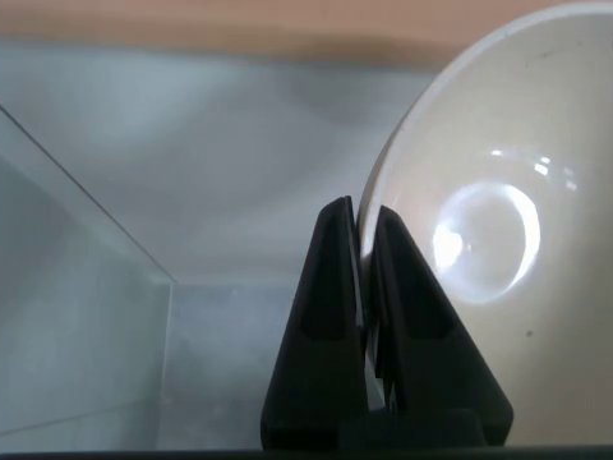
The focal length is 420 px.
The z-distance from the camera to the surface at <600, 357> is 16.5 cm.
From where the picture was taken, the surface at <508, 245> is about 18.1 cm away.
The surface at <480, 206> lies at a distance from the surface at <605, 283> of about 6.4 cm.
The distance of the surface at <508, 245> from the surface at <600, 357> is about 5.8 cm.
